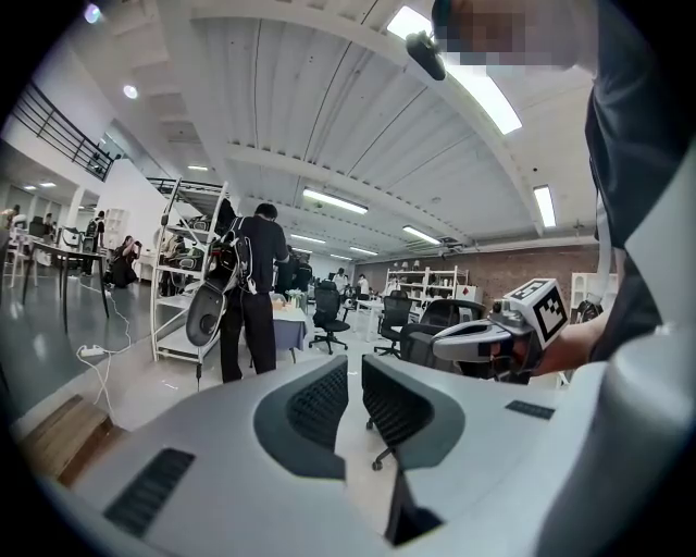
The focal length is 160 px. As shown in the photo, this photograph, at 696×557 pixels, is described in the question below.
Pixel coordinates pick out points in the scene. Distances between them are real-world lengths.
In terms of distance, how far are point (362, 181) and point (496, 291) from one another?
3.85m

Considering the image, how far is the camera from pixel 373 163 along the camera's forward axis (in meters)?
2.10

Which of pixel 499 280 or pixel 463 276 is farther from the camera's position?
pixel 463 276

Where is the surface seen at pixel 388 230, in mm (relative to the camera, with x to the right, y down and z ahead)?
(1039, -1286, 4433)

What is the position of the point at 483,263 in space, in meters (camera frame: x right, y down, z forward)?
(3.398, -0.316, 3.572)

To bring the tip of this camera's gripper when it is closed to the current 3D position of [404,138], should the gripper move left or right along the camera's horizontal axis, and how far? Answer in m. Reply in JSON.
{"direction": "right", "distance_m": 0.611}

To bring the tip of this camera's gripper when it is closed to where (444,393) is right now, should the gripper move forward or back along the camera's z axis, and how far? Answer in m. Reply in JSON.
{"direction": "back", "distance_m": 0.054}

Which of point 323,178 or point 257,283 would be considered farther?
point 323,178

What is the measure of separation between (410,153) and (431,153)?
266 millimetres

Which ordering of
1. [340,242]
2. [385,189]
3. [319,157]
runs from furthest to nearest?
[340,242], [385,189], [319,157]

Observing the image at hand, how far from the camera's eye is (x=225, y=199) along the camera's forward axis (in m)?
1.40

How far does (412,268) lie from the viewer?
16.669 feet

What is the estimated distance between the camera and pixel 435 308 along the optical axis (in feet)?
2.44

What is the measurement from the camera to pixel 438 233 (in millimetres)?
3967

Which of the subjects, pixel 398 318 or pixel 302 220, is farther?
pixel 302 220

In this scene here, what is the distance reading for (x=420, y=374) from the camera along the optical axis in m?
0.07

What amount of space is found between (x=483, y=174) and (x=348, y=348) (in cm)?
347.4

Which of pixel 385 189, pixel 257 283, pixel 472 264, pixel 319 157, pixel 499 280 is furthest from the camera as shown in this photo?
pixel 472 264

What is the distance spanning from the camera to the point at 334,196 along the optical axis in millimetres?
2603

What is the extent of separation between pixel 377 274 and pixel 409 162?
3.82 m

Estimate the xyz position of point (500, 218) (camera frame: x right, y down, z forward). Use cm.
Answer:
(301.9, -117.5, 254.5)

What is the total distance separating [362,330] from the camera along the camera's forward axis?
4.01 meters

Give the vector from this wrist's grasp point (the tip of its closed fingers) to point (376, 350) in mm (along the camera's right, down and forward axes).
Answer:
(449, 1301, 2693)

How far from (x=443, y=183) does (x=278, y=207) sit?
12.054 feet

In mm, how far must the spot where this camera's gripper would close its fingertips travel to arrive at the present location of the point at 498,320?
229

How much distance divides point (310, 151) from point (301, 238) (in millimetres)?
3115

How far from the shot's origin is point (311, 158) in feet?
6.97
